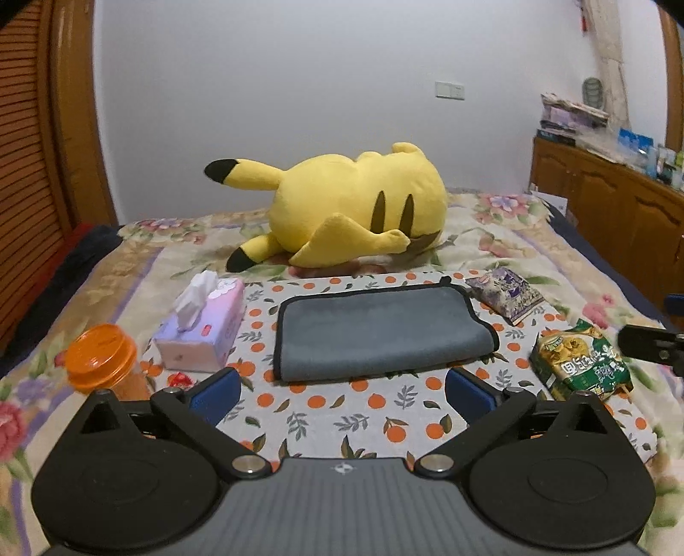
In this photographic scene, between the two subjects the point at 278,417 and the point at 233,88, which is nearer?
the point at 278,417

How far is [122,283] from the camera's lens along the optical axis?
57.5 centimetres

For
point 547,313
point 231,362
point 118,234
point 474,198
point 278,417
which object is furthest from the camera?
point 474,198

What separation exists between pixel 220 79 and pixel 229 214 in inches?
37.49

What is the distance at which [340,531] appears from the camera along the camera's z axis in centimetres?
4.2

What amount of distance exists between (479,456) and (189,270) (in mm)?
739

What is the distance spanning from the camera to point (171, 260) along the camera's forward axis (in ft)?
2.278

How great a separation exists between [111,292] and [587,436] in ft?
2.435

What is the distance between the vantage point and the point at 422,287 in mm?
555

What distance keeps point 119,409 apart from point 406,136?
5.808ft

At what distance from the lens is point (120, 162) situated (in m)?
1.397

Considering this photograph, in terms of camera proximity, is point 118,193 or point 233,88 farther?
point 118,193

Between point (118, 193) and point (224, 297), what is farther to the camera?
point (118, 193)

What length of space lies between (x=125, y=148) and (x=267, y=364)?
1.781 meters

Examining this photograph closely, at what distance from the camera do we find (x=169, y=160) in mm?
1461

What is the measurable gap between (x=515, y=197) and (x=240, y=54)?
1457 mm

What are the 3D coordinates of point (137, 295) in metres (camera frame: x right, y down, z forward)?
(-0.432, -0.001, 0.559)

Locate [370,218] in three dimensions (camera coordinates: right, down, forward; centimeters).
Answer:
(4.9, -15.9, 63.8)

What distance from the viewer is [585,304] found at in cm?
53.5

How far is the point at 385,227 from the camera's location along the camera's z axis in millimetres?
645

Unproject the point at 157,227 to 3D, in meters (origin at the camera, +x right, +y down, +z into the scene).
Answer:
(-0.569, -0.207, 0.825)

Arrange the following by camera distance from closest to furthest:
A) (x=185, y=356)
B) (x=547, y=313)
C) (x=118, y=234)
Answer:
1. (x=185, y=356)
2. (x=547, y=313)
3. (x=118, y=234)

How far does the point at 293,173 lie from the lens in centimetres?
62.0
